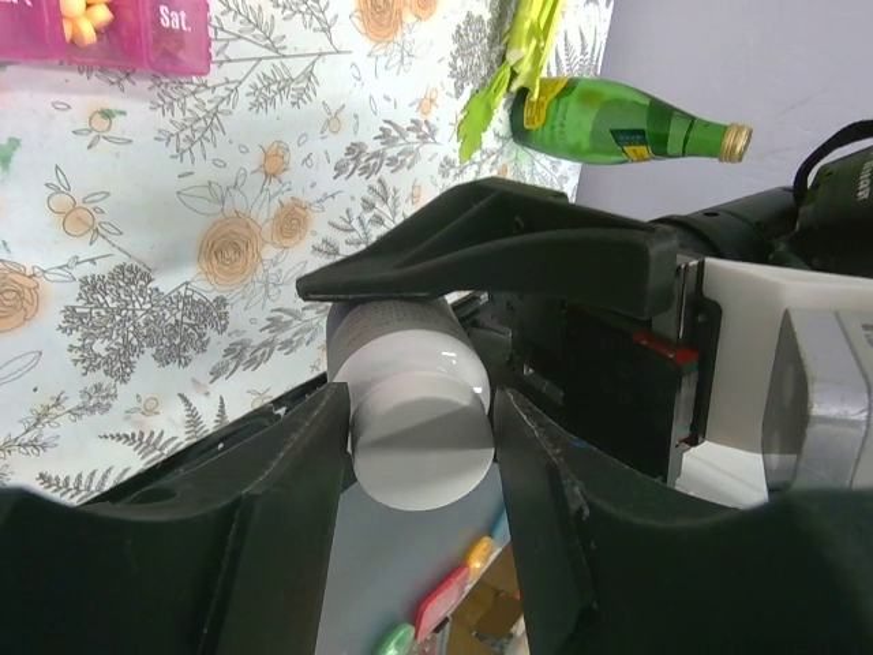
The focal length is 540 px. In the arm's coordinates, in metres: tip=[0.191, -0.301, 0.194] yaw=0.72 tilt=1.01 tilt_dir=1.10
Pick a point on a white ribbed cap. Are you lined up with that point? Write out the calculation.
White ribbed cap: at (423, 440)
Going straight down, the gripper lands at: (420, 397)
Offset right in the picture ≈ -0.010 m
Offset up in the picture ≈ -0.004 m
Picture right, in the arm's axes = (cos(yaw), sin(yaw)) = (cos(0.72), sin(0.72)) = (0.752, 0.659)
Picture up, in the arm's axes = (-sin(yaw), cos(yaw)) = (-0.659, 0.752)
Move = offset right × picture right + offset up × picture up = -0.010 × (0.752, 0.659) + (-0.004) × (-0.659, 0.752) = (-0.005, -0.010) m
Target = tip + move = (0.191, -0.301) + (-0.005, -0.010) = (0.186, -0.311) m
Length of the move = √((-0.005)² + (-0.010)²) = 0.011 m
Lined up (within 0.02 m)? 0.011 < 0.02, so yes
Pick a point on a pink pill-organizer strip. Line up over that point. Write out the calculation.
Pink pill-organizer strip: at (153, 34)
Going straight down, the gripper lands at: (420, 397)
Offset right in the picture ≈ 0.035 m (as if seen from straight overhead; perspective puts the point's pixel left of the landing spot)
Offset up in the picture ≈ 0.084 m
Picture right, in the arm's axes = (cos(yaw), sin(yaw)) = (cos(0.72), sin(0.72)) = (0.752, 0.659)
Picture up, in the arm's axes = (-sin(yaw), cos(yaw)) = (-0.659, 0.752)
Move = offset right × picture right + offset up × picture up = 0.035 × (0.752, 0.659) + 0.084 × (-0.659, 0.752) = (-0.029, 0.086) m
Target = tip + move = (0.191, -0.301) + (-0.029, 0.086) = (0.162, -0.215) m
Length of the move = √((-0.029)² + 0.086²) = 0.091 m
Already lined up (within 0.02 m)? 0.091 ≥ 0.02, so no
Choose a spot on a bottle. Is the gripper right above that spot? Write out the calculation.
Bottle: at (583, 119)
Going straight down, the gripper lands at: (420, 397)
Offset right in the picture ≈ 0.359 m
Offset up in the picture ≈ 0.011 m
Picture right, in the arm's axes = (cos(yaw), sin(yaw)) = (cos(0.72), sin(0.72)) = (0.752, 0.659)
Picture up, in the arm's axes = (-sin(yaw), cos(yaw)) = (-0.659, 0.752)
Move = offset right × picture right + offset up × picture up = 0.359 × (0.752, 0.659) + 0.011 × (-0.659, 0.752) = (0.263, 0.245) m
Target = tip + move = (0.191, -0.301) + (0.263, 0.245) = (0.454, -0.056) m
Length of the move = √(0.263² + 0.245²) = 0.359 m
Lined up (within 0.02 m)? 0.359 ≥ 0.02, so no
